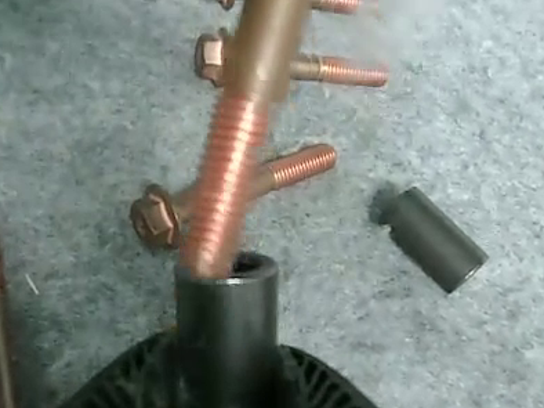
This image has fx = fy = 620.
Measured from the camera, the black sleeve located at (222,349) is 11 centimeters away.
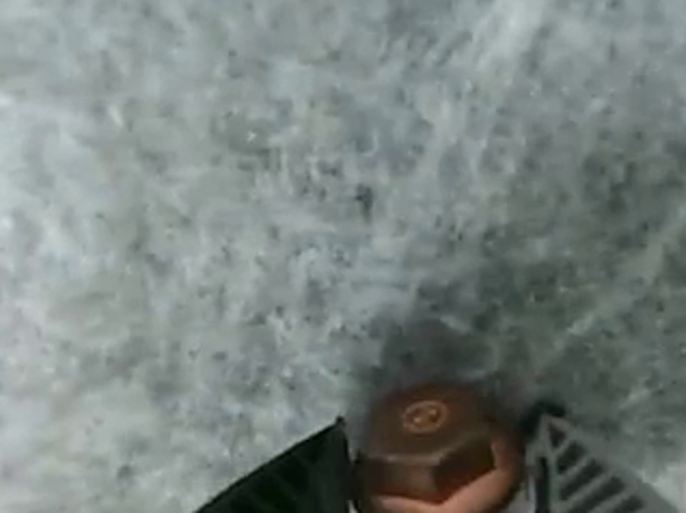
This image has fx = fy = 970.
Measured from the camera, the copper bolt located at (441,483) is 10 centimeters away.
